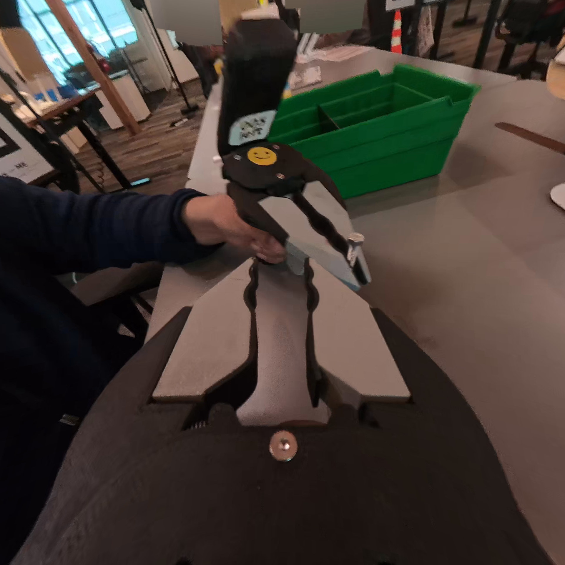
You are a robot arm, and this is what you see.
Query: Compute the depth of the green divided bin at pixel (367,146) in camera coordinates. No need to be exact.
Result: approx. 301 millimetres
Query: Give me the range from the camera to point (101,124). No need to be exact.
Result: approx. 4835 millimetres
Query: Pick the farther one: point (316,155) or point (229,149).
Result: point (316,155)
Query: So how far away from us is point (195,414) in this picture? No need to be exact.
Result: approx. 62 millimetres
